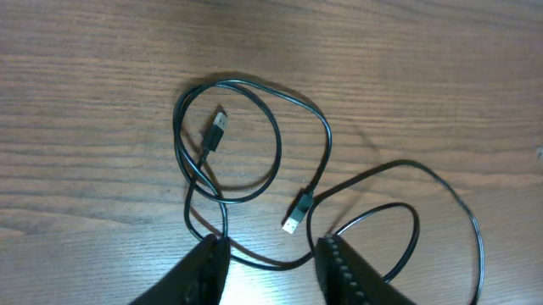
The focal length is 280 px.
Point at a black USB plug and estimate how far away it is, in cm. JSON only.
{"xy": [215, 130], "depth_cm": 23.9}
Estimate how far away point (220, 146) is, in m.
0.251
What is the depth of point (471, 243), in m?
0.330
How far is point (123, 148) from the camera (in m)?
0.232
